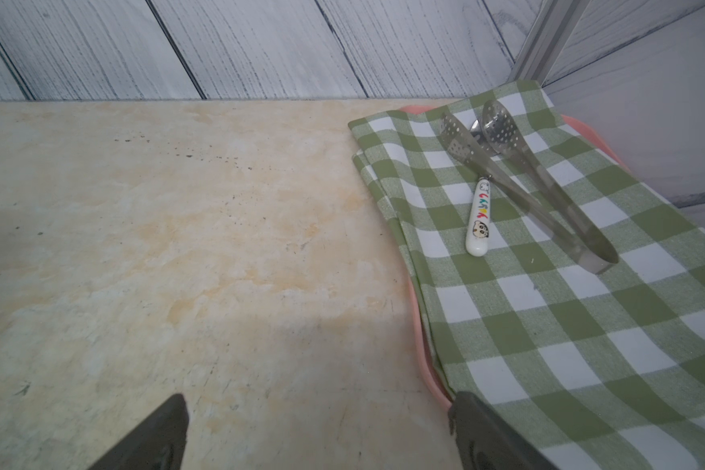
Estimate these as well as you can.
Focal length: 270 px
Question: Determine whether the green checked cloth @ (584, 353) is positioned to the right of the gripper in the frame.
Answer: Yes.

Question: Approach-axis distance from fingertips to the green checked cloth @ (584, 353), please. Use a full sentence.
Answer: The forward offset of the green checked cloth @ (584, 353) from the gripper's fingertips along the gripper's pointing direction is 0.054 m.

